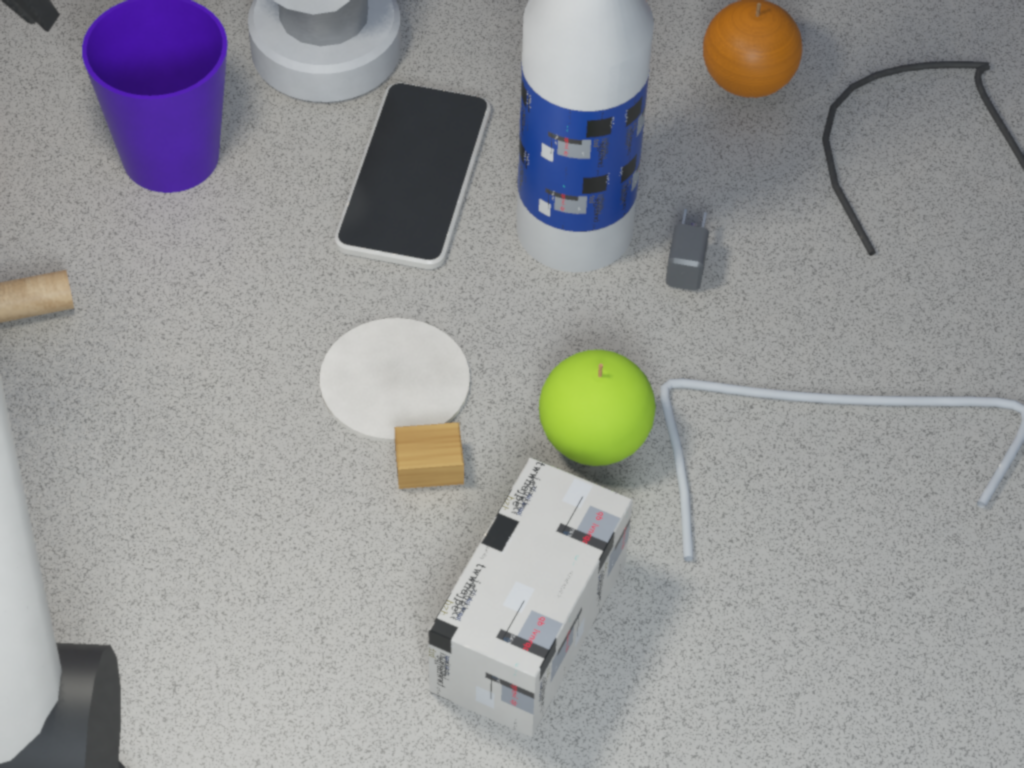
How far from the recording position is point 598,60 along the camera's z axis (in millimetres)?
1320

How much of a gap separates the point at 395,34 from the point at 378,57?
0.02m

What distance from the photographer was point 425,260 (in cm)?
146.5

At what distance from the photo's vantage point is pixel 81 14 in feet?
5.24

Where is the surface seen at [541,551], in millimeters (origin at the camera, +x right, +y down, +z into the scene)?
(16, 92, 1266)

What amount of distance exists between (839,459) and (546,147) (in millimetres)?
258

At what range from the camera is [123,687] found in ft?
4.23

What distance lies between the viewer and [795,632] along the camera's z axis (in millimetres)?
1319

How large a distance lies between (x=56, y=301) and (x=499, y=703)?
392mm

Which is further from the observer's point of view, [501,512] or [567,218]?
[567,218]

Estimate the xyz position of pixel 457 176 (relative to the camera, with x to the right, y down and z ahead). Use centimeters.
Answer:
(-3.6, -13.5, 150.7)

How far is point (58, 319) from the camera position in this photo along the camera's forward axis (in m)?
1.44

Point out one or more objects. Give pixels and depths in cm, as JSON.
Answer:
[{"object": "coaster", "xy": [393, 378], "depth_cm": 141.5}, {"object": "block", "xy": [429, 455], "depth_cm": 135.8}]

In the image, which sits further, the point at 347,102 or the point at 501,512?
the point at 347,102

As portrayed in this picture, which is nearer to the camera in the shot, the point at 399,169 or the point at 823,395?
the point at 823,395

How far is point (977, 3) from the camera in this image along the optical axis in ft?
5.33

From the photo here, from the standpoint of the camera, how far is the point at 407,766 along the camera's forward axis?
126.4 centimetres

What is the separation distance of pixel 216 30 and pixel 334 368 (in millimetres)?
230
